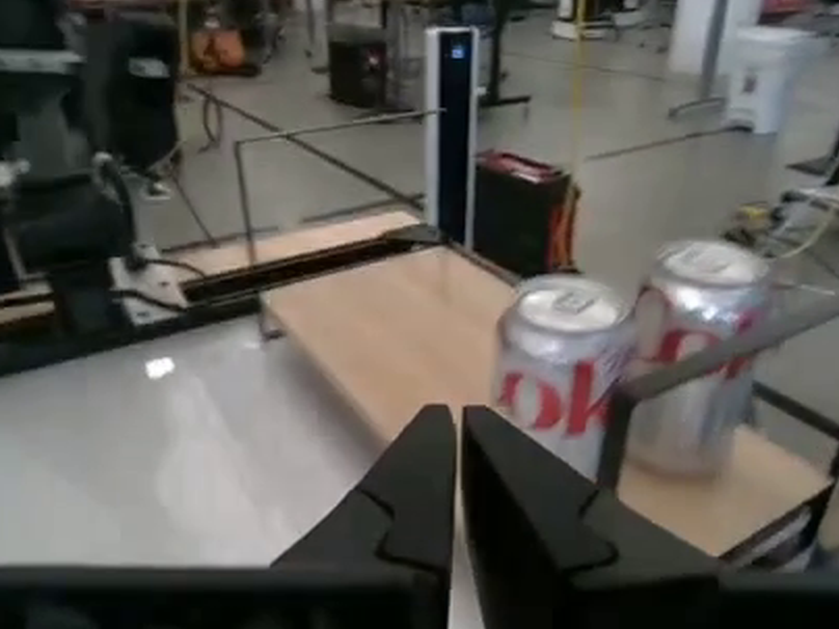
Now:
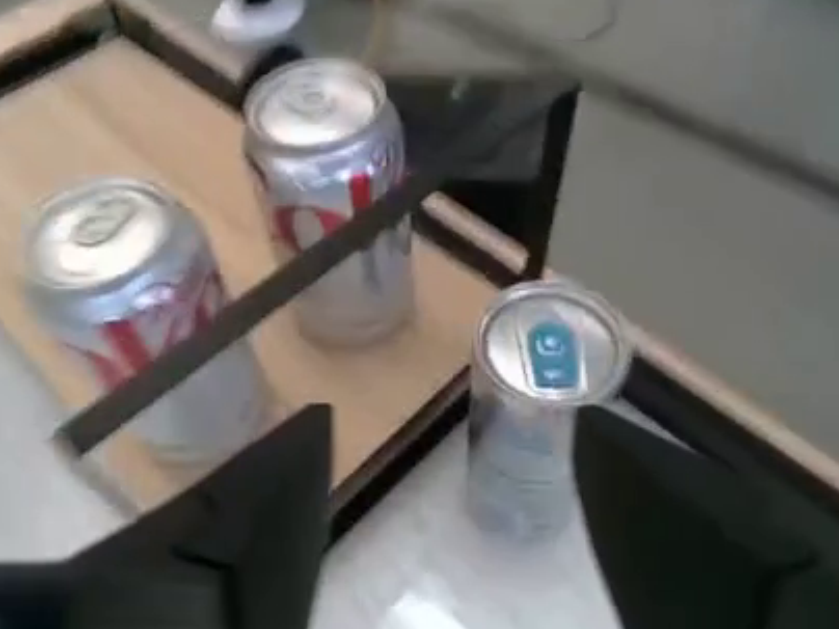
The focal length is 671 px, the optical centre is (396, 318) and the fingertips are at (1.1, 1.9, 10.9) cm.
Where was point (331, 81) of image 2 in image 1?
[719, 253]
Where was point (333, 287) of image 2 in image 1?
[667, 417]
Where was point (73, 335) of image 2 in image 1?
[534, 367]
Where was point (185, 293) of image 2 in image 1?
[622, 363]
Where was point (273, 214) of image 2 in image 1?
[659, 337]
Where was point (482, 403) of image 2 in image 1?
out of view
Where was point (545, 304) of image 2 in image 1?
out of view
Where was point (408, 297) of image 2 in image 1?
[725, 453]
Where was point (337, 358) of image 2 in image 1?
[660, 486]
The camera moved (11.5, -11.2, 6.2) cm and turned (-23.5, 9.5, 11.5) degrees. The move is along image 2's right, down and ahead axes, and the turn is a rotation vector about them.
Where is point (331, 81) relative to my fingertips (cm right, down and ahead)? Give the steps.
In image 1: (719, 253)
Lens distortion: small
Without the rotation = (719, 253) rotated by (23.5, -9.5, -11.5) degrees = (578, -100)
Shift in x = 578 - 331 = 247 px
Pixels from centre = 578 - 396 = 182 px
Depth = (focal length * move right - pixels from centre * move ahead) / shift = (671 * 11.5 - 182 * 6.2) / 247 = (7716.5 - 1128.4) / 247 = 6588.1 / 247 = 26.7 cm
Right of the camera = (x - centre x) * depth / focal length = (331 - 396) * 26.7 / 671 = -2.6 cm
Down from the camera = (y - centre y) * depth / focal length = (81 - 318) * 26.7 / 671 = -9.4 cm
From the fingertips = (right, down, depth) - fingertips = (-2.6, -9.4, 26.7) - (1.1, 1.9, 10.9) = (-3.7, -11.3, 15.8) cm
Would closing now pinch that exact spot? no
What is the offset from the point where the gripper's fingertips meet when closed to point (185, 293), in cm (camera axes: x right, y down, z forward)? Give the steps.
In image 1: (622, 363)
Lens distortion: small
Without the rotation = (622, 363) rotated by (23.5, -9.5, -11.5) degrees = (490, 46)
Shift in x = 490 - 185 = 305 px
Pixels from centre = 490 - 396 = 94 px
Depth = (focal length * move right - pixels from centre * move ahead) / shift = (671 * 11.5 - 94 * 6.2) / 305 = (7716.5 - 582.8) / 305 = 7133.7 / 305 = 23.4 cm
Right of the camera = (x - centre x) * depth / focal length = (185 - 396) * 23.4 / 671 = -7.4 cm
Down from the camera = (y - centre y) * depth / focal length = (293 - 318) * 23.4 / 671 = -0.9 cm
From the fingertips = (right, down, depth) - fingertips = (-7.4, -0.9, 23.4) - (1.1, 1.9, 10.9) = (-8.5, -2.8, 12.5) cm
Would closing now pinch that exact spot? no
